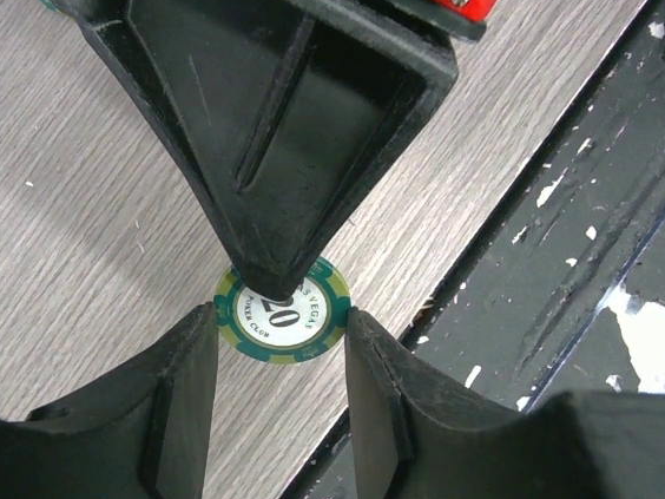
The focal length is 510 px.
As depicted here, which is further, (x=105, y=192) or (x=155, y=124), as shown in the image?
(x=105, y=192)

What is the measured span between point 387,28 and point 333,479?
207mm

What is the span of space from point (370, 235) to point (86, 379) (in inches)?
5.59

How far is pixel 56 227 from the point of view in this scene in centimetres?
21.3

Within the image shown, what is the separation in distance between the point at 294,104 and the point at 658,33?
0.241 m

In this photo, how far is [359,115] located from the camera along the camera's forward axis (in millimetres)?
95

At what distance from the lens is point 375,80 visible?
0.090m

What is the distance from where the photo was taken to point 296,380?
0.751 feet

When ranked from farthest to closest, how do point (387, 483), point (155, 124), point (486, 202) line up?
point (486, 202)
point (155, 124)
point (387, 483)

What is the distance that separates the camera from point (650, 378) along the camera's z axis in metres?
0.251

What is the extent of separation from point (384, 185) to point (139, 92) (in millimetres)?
152

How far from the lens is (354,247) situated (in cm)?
23.4

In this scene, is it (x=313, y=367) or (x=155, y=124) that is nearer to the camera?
(x=155, y=124)

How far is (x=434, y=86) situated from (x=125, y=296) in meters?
0.181

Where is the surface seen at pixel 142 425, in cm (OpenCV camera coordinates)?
(-2.6, 2.4, 6.7)

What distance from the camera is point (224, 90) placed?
0.098 metres

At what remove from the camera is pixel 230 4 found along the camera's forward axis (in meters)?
0.087

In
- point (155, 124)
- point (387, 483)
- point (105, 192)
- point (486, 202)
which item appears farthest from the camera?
point (486, 202)

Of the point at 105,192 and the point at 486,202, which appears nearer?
the point at 105,192

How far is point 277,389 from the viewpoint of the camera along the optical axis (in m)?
0.227

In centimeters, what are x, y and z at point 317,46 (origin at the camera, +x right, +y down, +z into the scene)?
(-0.3, -3.5, 8.7)

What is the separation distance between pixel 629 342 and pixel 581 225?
5.9cm

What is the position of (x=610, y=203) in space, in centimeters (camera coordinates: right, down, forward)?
(13.0, -2.2, 25.2)
